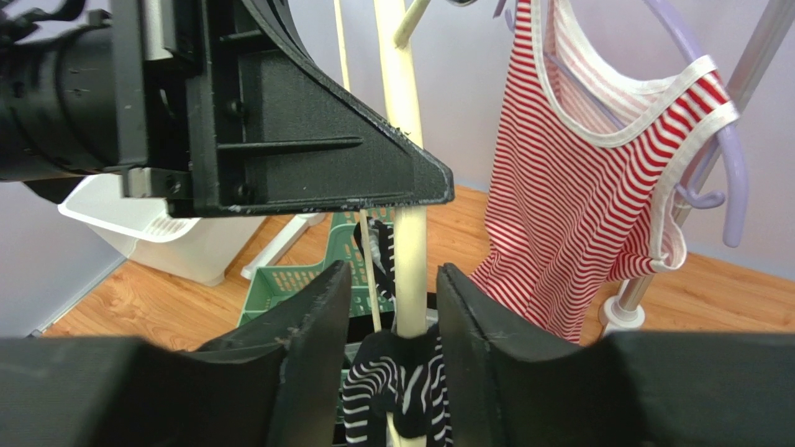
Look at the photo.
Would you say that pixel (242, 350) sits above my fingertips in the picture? No.
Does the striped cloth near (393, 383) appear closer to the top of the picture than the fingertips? No.
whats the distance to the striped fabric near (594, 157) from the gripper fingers 12.8 in.
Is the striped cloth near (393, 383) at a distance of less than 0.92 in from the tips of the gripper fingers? No.
